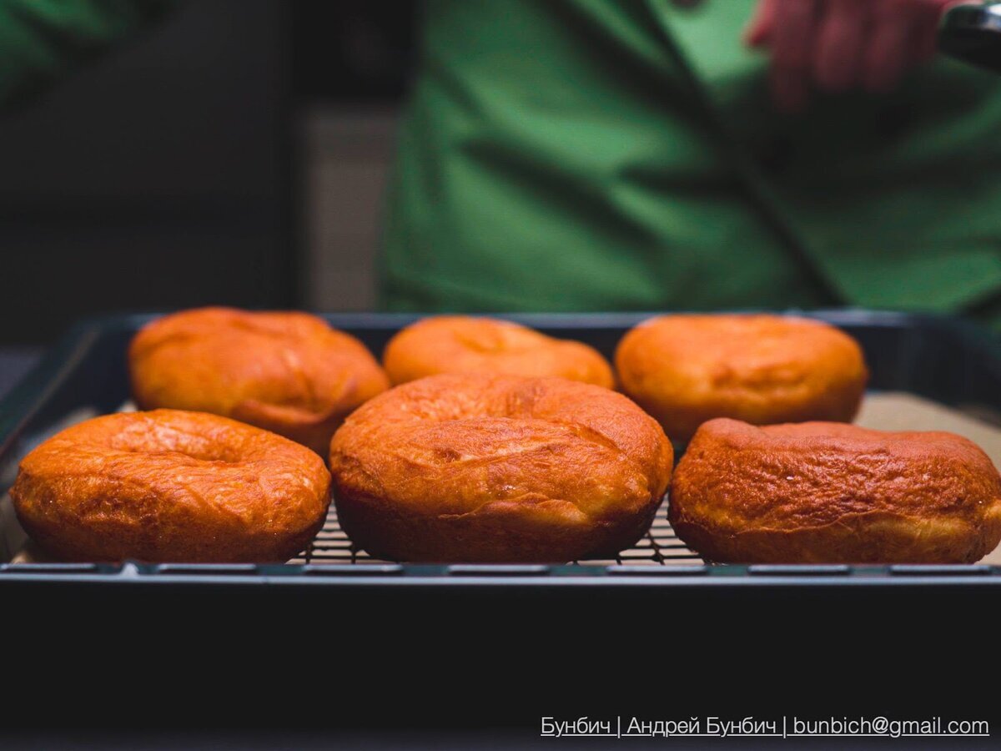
How far off is the golden brown donut located at column 499, row 470 from whoever took this picture in cm? No need to be exact. Just the number. Answer: 44
how long is the golden brown donut located at column 499, row 470
Answer in cm. No need to be exact. Just the number. Answer: 9
